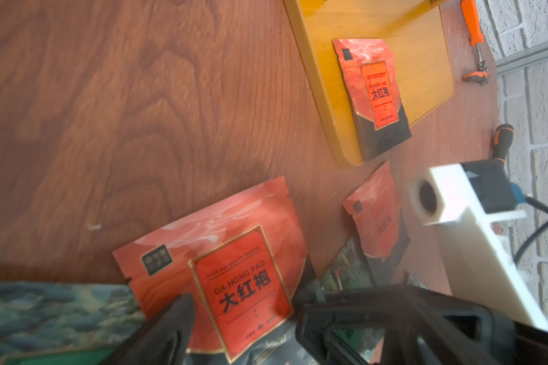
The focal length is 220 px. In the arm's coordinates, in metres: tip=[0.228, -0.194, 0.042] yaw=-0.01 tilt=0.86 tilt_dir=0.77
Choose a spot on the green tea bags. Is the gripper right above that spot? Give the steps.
Green tea bags: pixel (57, 313)
Where the gripper would land: (264, 281)
Error right in the picture ~ -0.077 m
Error up in the picture ~ 0.005 m, after correcting for the viewing angle (in raw pixels, the point is below the landing spot)
Picture right, in the arm's axes = (cos(yaw), sin(yaw)) = (cos(-0.01), sin(-0.01)) = (1.000, -0.010)
Picture up, in the arm's axes = (-sin(yaw), cos(yaw)) = (0.010, 1.000)
Move = error right * picture right + error up * picture up = -0.077 * (1.000, -0.010) + 0.005 * (0.010, 1.000) = (-0.077, 0.006) m
Goal = tip + move = (0.228, -0.194) + (-0.077, 0.006) = (0.151, -0.188) m
Length of the move = sqrt((-0.077)**2 + 0.006**2) = 0.077 m
Lined up (within 0.02 m)? 0.077 >= 0.02, so no
